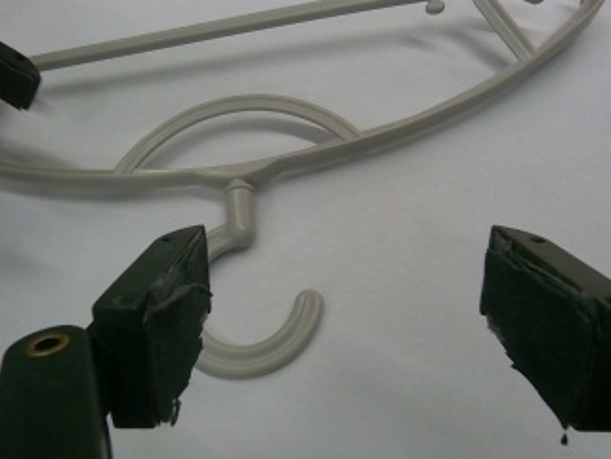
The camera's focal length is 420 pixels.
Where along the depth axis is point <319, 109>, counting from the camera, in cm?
21.6 cm.
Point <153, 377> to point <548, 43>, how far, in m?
0.253 m.
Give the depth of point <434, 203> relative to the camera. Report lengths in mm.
187 mm.
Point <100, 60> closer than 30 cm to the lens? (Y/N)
Y.
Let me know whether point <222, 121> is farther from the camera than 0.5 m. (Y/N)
N.
